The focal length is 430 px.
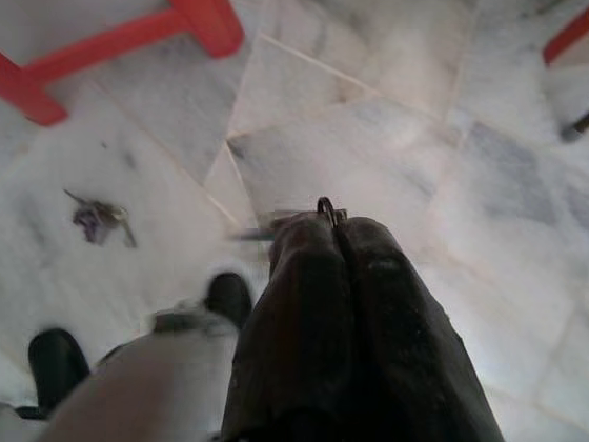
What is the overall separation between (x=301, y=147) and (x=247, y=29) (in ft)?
0.657

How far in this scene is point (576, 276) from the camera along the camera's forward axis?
648mm

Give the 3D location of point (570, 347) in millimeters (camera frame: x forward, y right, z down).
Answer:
(649, 430, 198)

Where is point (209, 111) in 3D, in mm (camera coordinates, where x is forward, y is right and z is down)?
(639, -129, -167)

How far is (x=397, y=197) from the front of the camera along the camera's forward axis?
0.643 m

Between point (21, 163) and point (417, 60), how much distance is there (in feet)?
2.036

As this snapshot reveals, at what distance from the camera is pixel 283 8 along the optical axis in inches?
25.32

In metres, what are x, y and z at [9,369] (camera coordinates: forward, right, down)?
(0.638, -0.418, 0.218)

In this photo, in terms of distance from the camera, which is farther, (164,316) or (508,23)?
(508,23)

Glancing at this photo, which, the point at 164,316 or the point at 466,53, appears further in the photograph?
the point at 466,53

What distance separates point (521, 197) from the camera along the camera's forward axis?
646mm

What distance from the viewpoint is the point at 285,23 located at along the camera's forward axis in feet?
2.109

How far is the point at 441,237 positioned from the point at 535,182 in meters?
0.174

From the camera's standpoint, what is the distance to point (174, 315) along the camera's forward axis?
1.076 feet

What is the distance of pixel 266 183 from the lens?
0.639 metres

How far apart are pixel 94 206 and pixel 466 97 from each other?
59.2cm

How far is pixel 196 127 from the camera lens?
0.639 meters

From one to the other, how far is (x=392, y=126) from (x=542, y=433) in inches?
20.78

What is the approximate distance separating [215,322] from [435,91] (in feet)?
1.640

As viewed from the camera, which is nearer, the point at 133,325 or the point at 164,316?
the point at 164,316

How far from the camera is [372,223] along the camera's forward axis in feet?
0.276
